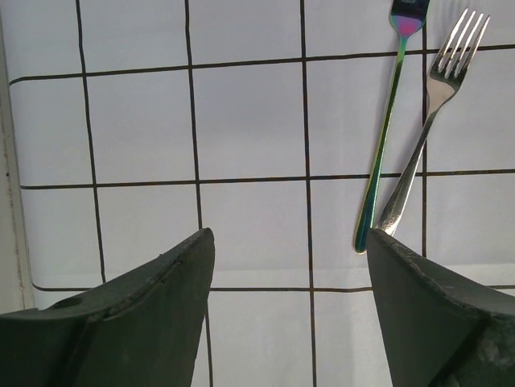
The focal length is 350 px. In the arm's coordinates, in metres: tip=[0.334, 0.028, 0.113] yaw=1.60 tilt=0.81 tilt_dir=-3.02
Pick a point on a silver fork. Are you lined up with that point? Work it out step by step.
Silver fork: pixel (449, 68)
Going straight down, the gripper lands at: (306, 208)
Gap right in the image ≈ 0.099 m
Gap up in the image ≈ 0.096 m
Image right, in the arm's axes = (cos(yaw), sin(yaw)) = (cos(1.60), sin(1.60)) = (-0.029, 1.000)
Image up, in the arm's axes = (-sin(yaw), cos(yaw)) = (-1.000, -0.029)
Move = gap right × image right + gap up × image up = 0.099 × (-0.029, 1.000) + 0.096 × (-1.000, -0.029) = (-0.099, 0.096) m
New position = tip + move = (0.334, 0.028) + (-0.099, 0.096) = (0.235, 0.124) m
Length of the move = √((-0.099)² + 0.096²) = 0.138 m
Lined up (within 0.02 m)? 0.138 ≥ 0.02, so no
